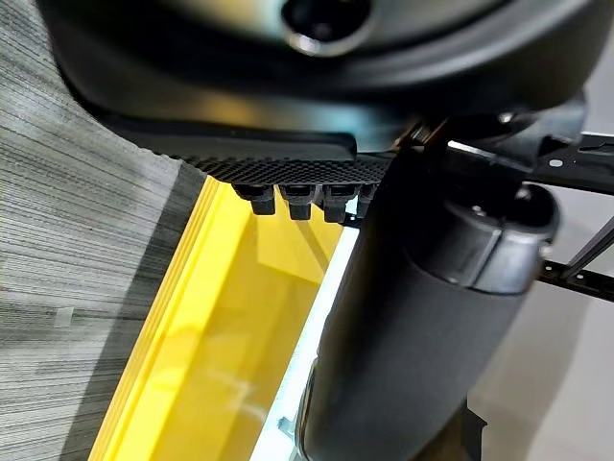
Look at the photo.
Operator: Work out whether the spot at pixel (292, 149) or the spot at pixel (22, 413) is the more distant one. Use a full sentence.
Robot: Of the spot at pixel (292, 149) and the spot at pixel (22, 413), the one farther from the camera is the spot at pixel (22, 413).
Operator: Work out whether the spot at pixel (542, 51) or the spot at pixel (67, 197) is the more distant one. Use a full sentence.
Robot: Comparing the spot at pixel (542, 51) with the spot at pixel (67, 197), the object at greater depth is the spot at pixel (67, 197).
Operator: depth of the spot at pixel (232, 386)
Use a full sentence.
Robot: Along the camera's viewing axis, the spot at pixel (232, 386) is 71.4 centimetres out.
Operator: Of the spot at pixel (22, 33) and the spot at pixel (437, 347), which lies nearer to the camera? Use a full sentence.
Robot: Looking at the spot at pixel (22, 33) and the spot at pixel (437, 347), the camera sits closer to the spot at pixel (437, 347).
